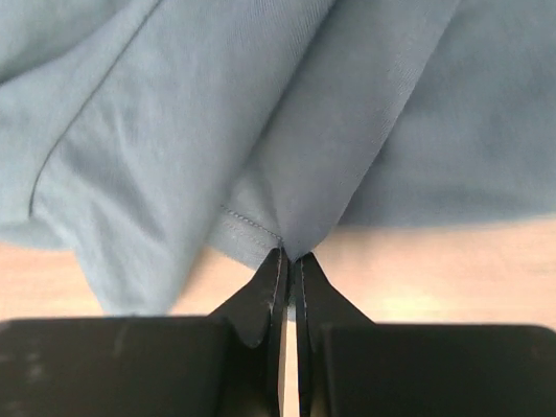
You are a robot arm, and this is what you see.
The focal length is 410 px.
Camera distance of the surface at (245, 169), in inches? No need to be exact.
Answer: 6 in
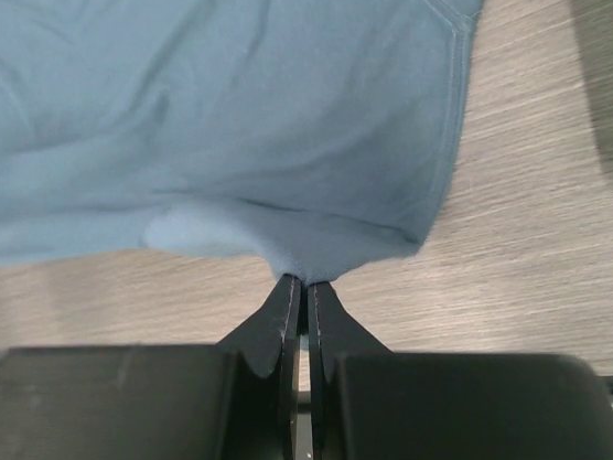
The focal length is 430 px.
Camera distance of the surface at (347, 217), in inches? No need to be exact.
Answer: 13 in
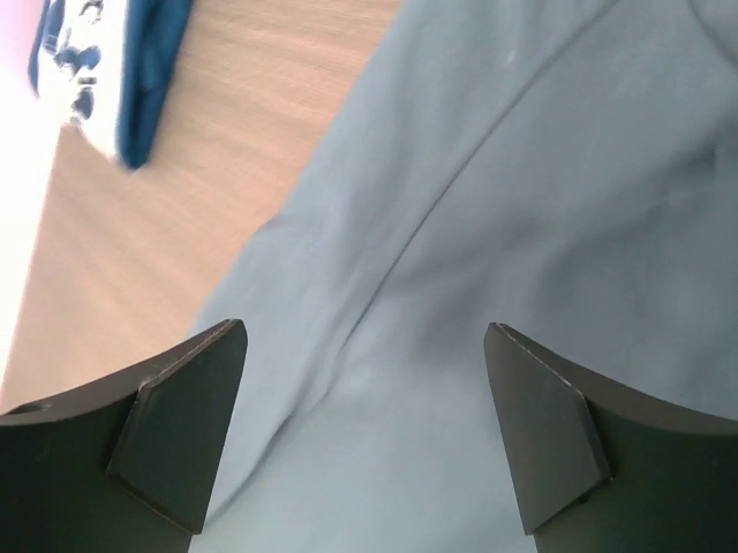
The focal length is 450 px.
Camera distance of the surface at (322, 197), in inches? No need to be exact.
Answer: 10 in
